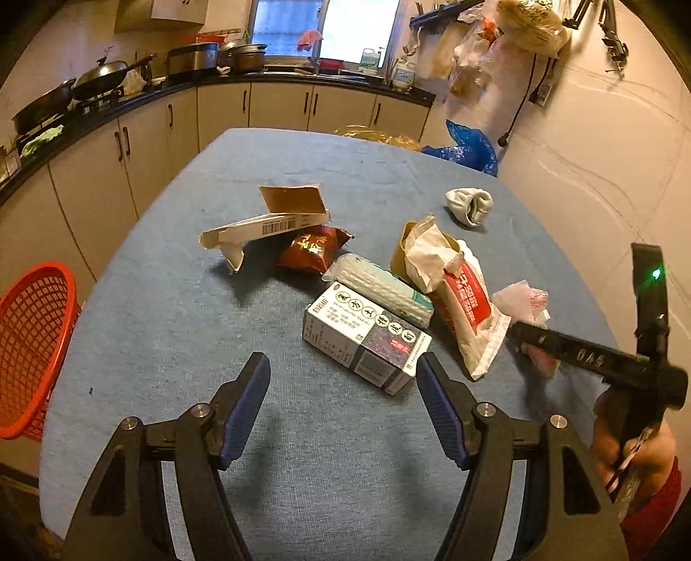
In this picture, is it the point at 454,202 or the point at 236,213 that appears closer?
the point at 236,213

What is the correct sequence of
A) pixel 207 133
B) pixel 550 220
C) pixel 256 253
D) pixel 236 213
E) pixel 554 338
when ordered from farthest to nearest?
pixel 207 133 → pixel 550 220 → pixel 236 213 → pixel 256 253 → pixel 554 338

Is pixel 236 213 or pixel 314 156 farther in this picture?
pixel 314 156

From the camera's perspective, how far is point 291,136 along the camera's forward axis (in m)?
0.475

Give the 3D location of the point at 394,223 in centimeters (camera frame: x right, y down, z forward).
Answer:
(6.1, -7.6, 31.1)

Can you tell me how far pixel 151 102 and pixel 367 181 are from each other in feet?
3.870

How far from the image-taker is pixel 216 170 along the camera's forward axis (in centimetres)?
33.2

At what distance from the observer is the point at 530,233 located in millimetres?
402

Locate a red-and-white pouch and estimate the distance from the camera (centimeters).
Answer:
(468, 302), 19.1 centimeters

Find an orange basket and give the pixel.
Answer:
(30, 345)

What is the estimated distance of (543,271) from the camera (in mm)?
324

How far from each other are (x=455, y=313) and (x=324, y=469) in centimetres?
13.9

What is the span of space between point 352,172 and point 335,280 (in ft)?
0.904

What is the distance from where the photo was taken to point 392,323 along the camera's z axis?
0.164 meters

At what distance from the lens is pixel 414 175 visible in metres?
0.440

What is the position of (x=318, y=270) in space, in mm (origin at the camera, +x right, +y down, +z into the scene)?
(-19, -12, 198)

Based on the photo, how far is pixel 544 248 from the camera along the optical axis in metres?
0.382

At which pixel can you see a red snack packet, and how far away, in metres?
(313, 247), 0.204 metres

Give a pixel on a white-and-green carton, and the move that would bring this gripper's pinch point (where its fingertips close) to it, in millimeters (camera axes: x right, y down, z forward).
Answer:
[367, 340], offset (14, -3, 22)

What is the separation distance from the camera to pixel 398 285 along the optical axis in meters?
0.183

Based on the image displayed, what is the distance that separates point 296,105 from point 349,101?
1.017 feet

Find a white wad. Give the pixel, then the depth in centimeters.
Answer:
[468,204], 32.4 centimeters
